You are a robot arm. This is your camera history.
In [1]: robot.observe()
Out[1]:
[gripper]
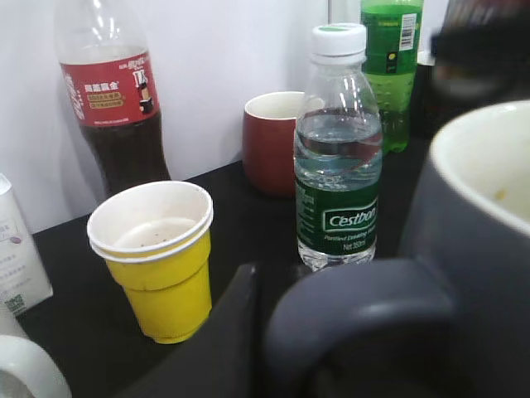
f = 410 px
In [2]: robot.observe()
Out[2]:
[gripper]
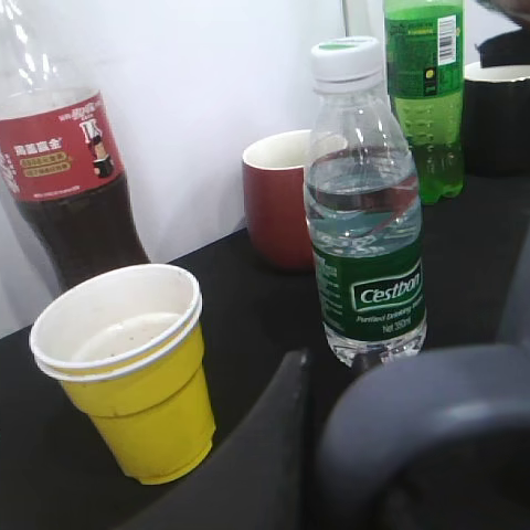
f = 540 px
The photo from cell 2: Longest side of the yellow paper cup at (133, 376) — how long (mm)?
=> Roughly 97mm
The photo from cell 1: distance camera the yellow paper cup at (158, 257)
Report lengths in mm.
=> Roughly 211mm
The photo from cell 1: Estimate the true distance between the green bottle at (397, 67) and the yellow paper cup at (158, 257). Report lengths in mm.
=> Roughly 313mm
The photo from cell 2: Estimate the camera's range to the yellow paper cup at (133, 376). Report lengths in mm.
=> Roughly 212mm
